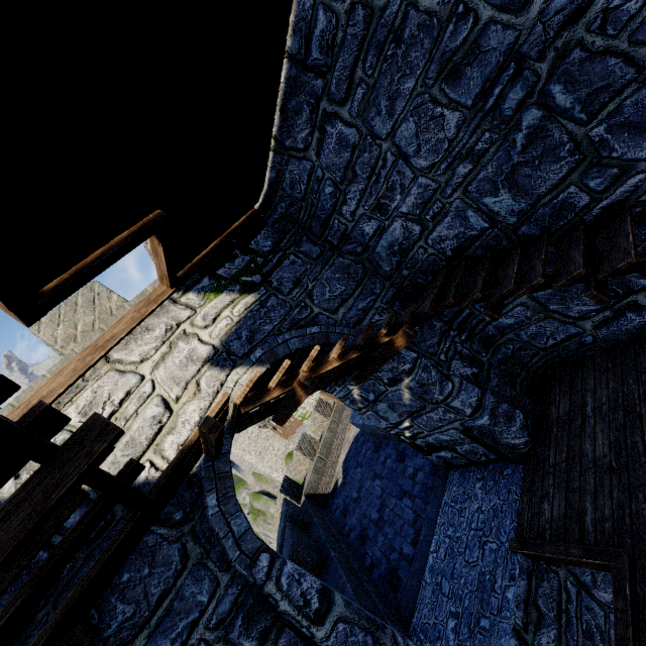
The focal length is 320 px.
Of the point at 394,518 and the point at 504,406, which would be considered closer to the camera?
the point at 504,406

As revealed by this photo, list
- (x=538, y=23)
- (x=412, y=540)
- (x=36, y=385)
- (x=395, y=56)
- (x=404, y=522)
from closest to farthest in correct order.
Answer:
1. (x=538, y=23)
2. (x=395, y=56)
3. (x=36, y=385)
4. (x=412, y=540)
5. (x=404, y=522)

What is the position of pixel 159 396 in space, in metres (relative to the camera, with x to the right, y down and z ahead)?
(-1.98, 0.89, 3.93)

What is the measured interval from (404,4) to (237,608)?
6.21 metres

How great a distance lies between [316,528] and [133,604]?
695 cm

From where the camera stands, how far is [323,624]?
3.11 meters

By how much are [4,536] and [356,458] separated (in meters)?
12.5

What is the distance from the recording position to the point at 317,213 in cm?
557

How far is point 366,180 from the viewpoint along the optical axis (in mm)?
4711

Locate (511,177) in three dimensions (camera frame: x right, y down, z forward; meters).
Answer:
(2.24, -1.73, 3.84)

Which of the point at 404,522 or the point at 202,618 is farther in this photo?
the point at 404,522

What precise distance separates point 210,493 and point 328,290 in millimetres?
3350

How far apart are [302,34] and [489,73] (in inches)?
85.5

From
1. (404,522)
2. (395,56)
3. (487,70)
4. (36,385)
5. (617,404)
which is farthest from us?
(404,522)

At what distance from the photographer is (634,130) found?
3.09 metres

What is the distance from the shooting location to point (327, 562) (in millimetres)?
7000

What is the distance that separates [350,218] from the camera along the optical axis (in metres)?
5.32

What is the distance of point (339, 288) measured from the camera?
553 cm

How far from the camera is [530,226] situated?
13.5ft

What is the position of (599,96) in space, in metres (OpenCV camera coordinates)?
(2.60, -2.13, 3.04)

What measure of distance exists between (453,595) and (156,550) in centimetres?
430

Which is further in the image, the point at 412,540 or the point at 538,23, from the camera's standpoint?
the point at 412,540

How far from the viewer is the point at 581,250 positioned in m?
3.42
